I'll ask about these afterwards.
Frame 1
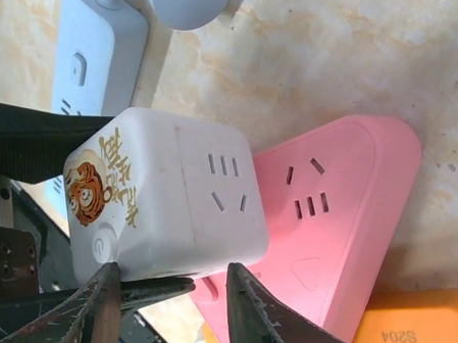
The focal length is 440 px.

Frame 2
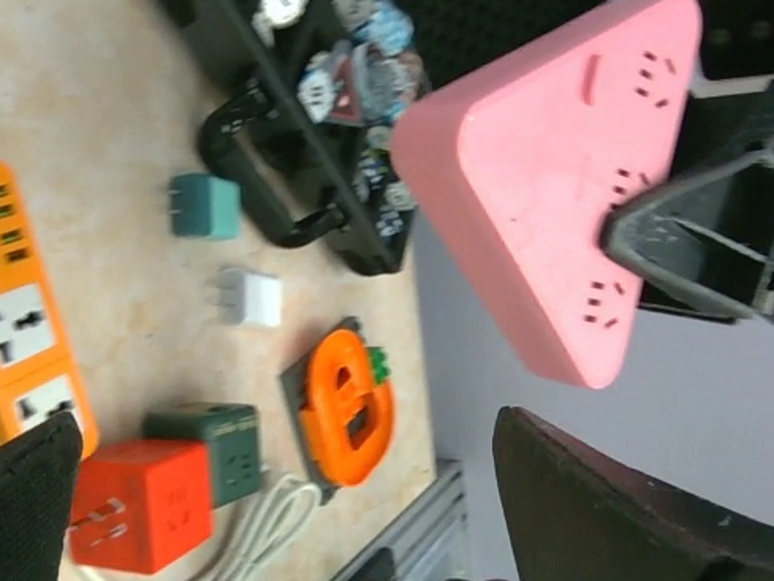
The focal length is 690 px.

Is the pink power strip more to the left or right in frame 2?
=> Right
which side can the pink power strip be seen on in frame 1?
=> Right
